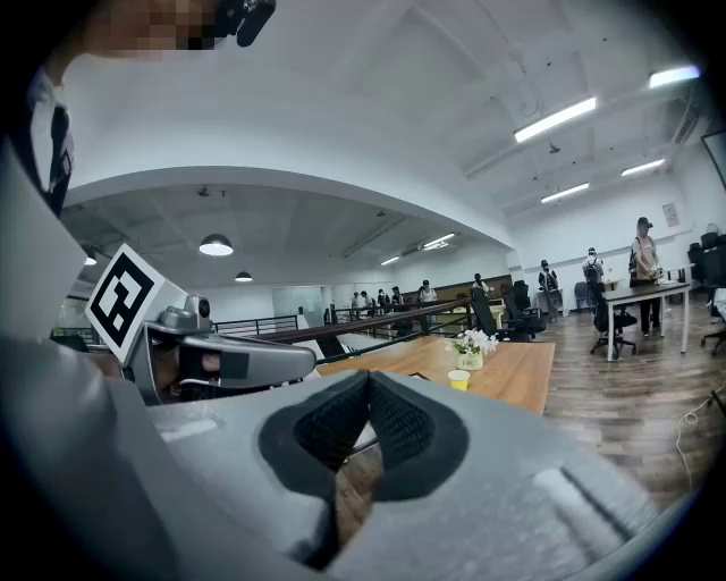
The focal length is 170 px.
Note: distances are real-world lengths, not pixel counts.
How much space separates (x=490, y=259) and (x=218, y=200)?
7460 mm

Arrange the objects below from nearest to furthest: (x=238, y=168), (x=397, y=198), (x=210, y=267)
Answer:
1. (x=238, y=168)
2. (x=397, y=198)
3. (x=210, y=267)

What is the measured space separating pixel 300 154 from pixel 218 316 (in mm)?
5350

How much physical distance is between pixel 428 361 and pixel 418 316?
77.2 centimetres

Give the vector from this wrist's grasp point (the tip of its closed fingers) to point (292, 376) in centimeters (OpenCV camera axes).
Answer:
(-5.3, 1.9, 1.4)

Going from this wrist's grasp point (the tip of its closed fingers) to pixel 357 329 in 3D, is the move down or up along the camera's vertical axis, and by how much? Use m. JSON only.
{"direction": "down", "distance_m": 0.276}

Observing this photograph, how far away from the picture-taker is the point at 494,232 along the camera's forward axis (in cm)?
332.2

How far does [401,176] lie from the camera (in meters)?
1.806

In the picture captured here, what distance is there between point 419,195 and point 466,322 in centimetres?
204.6

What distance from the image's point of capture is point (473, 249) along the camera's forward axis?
5.368 metres

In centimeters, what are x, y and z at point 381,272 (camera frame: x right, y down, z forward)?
(49.9, -46.8, 605.4)

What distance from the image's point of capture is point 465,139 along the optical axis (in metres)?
2.163

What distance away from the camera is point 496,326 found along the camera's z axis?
7.093ft

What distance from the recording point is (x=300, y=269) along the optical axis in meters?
5.370

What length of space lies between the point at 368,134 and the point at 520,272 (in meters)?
5.513

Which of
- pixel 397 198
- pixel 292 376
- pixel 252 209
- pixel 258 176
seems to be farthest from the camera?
pixel 252 209

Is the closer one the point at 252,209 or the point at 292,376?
the point at 292,376

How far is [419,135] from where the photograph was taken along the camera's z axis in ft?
6.666

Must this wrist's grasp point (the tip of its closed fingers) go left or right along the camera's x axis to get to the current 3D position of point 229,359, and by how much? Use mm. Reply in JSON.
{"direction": "left", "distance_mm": 88}

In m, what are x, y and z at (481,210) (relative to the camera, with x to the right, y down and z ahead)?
(2.430, -1.615, 3.090)

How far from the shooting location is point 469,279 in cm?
548.3

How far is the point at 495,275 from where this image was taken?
4881 mm

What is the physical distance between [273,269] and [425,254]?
17.261 feet

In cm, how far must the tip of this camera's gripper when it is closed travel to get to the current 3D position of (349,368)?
90.9

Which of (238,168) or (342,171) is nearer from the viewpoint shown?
(238,168)

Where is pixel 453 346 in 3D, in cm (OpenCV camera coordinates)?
(41.8, 29.7, 76.1)

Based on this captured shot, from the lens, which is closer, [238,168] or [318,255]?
[238,168]
